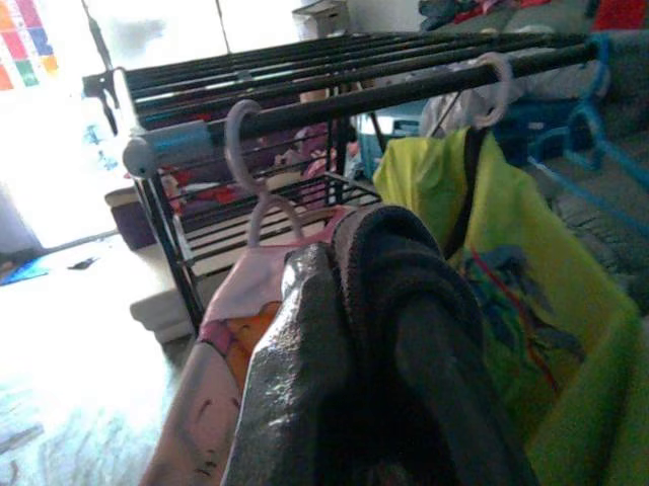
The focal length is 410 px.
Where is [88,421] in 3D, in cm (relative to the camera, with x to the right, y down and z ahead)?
(-65.6, 48.4, 111.2)

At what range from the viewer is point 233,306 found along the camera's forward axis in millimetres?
290

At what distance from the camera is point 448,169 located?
437 mm

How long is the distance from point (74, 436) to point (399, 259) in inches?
51.62

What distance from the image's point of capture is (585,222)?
66.4cm

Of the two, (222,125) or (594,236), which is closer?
(222,125)

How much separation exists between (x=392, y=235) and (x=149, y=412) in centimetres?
123.3

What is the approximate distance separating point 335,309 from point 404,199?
440 millimetres

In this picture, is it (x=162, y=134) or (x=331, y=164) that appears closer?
(x=162, y=134)

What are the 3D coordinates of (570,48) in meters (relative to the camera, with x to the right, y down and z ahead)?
(0.249, -0.203, 0.420)

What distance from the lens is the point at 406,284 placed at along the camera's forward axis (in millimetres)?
66

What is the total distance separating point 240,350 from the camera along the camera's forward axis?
0.929 feet

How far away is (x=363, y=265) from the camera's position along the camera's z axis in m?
0.069

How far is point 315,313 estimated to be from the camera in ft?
0.213

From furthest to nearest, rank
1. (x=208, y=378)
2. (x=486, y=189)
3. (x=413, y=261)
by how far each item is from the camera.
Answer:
(x=486, y=189)
(x=208, y=378)
(x=413, y=261)

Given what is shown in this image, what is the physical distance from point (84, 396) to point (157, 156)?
1225 mm

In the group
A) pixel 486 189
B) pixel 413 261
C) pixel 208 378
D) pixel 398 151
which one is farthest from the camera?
pixel 398 151

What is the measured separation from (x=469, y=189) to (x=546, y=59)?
0.487 feet

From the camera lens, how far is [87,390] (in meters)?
1.233

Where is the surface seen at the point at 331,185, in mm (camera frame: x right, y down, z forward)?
(5, -169, 1184)

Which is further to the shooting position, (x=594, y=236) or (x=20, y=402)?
(x=20, y=402)

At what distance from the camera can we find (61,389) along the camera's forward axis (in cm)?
125.8

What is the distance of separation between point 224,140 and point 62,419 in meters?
1.216
